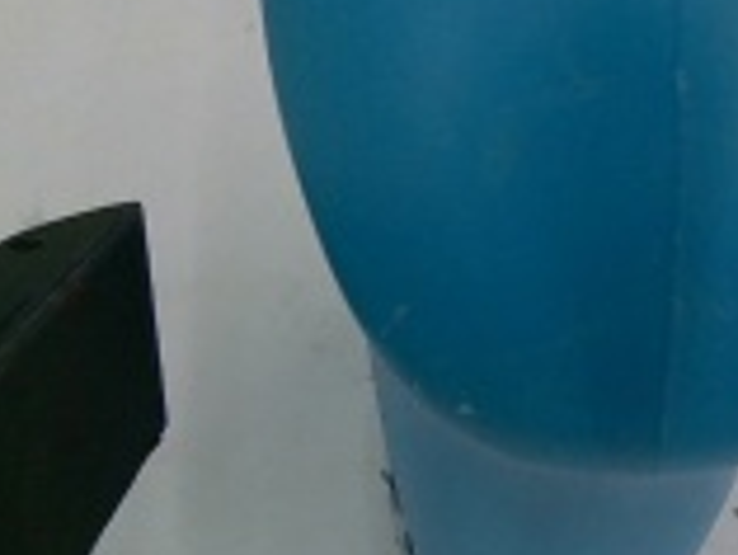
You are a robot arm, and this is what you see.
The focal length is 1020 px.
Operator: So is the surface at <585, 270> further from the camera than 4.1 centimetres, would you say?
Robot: yep
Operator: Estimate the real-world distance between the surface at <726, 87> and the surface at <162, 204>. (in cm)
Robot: About 20 centimetres, straight-line.
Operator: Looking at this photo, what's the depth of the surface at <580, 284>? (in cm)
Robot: It's about 6 centimetres away.
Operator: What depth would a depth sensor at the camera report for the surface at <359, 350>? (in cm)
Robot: Depth: 23 centimetres.
